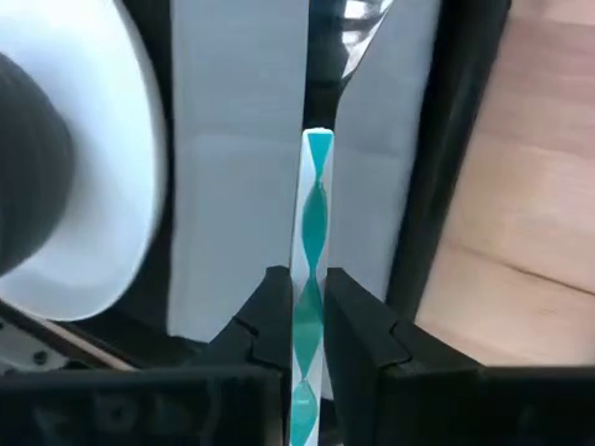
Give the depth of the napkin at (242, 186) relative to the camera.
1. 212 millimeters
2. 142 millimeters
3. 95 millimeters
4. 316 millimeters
1

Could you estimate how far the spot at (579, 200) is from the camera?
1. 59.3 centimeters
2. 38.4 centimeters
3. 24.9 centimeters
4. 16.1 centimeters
4

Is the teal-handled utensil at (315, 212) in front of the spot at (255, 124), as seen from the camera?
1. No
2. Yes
2

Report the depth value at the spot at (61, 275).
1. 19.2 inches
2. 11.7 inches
2

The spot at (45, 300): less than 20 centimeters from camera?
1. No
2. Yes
1

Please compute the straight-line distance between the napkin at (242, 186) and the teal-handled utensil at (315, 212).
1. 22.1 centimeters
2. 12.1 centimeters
2

